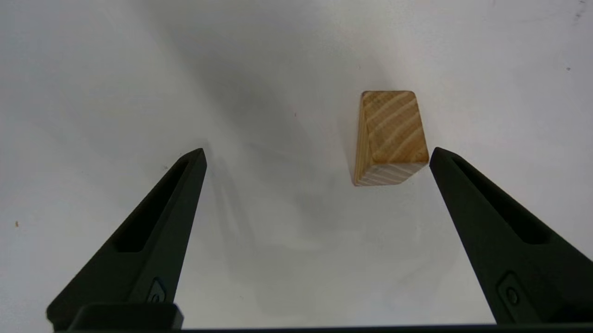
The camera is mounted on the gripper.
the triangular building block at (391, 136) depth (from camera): 5.0 inches.
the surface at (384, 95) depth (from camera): 5.2 inches.
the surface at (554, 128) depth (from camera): 5.9 inches.
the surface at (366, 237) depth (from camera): 6.7 inches.
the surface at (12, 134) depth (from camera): 5.1 inches.
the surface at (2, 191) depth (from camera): 5.5 inches.
